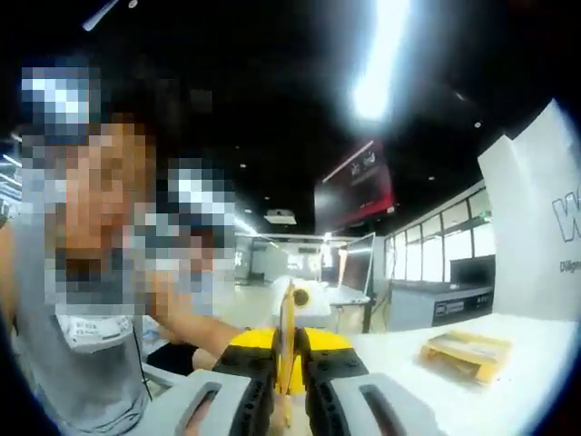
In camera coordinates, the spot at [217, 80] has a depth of 140 cm.
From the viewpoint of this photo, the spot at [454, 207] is 289 cm away.
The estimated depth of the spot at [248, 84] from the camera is 150 cm.
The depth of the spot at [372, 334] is 58 cm.
